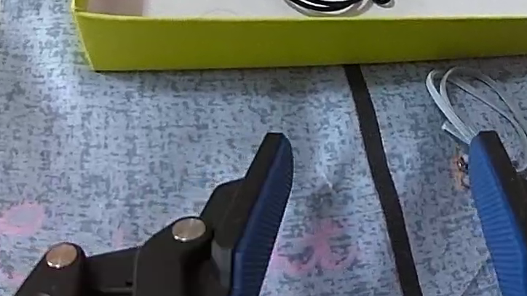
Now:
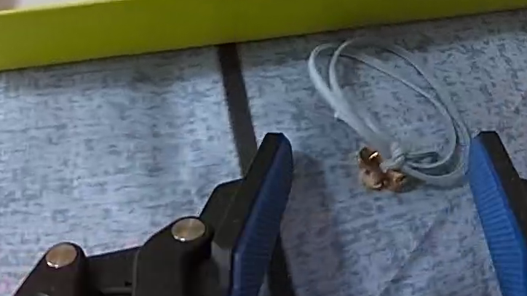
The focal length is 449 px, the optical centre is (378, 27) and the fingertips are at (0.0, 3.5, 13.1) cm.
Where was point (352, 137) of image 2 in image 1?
[454, 146]
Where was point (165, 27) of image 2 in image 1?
[300, 46]
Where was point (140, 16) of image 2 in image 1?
[279, 35]
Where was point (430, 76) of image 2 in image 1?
[509, 102]
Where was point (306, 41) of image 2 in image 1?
[416, 67]
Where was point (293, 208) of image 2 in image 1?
[412, 200]
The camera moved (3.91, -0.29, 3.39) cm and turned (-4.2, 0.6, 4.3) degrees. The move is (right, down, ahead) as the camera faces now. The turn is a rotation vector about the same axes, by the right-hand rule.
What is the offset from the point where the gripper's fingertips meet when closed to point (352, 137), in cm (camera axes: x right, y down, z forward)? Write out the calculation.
Match in image 1: (454, 146)
Lens distortion: small
With the camera's turn undone = (454, 146) rotated by (4.2, -0.6, -4.3) degrees = (455, 106)
Shift in x = 455 - 352 = 103 px
Pixels from centre = 455 - 378 = 77 px
Depth = (focal length * move right - pixels from centre * move ahead) / shift = (449 * 3.91 - 77 * 3.39) / 103 = (1755.59 - 261.03) / 103 = 1494.56 / 103 = 14.5 cm
Right of the camera = (x - centre x) * depth / focal length = (352 - 378) * 14.5 / 449 = -0.8 cm
Down from the camera = (y - centre y) * depth / focal length = (137 - 27) * 14.5 / 449 = 3.6 cm
Offset = (right, down, depth) - fingertips = (-0.8, 3.6, 14.5) - (0.0, 3.5, 13.1) = (-0.8, 0.1, 1.4) cm
Would closing now pinch that exact spot? maybe
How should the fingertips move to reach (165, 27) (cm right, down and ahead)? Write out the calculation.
Match in image 1: (300, 46)
Lens distortion: too large to triangulate
Depth: about 12.4 cm
Right of the camera: about -6.4 cm
Down from the camera: about 0.0 cm
Offset = (right, down, depth) - fingertips = (-6.4, 0.0, 12.4) - (0.0, 3.5, 13.1) = (-6.4, -3.5, -0.7) cm
Would closing now pinch that exact spot? no
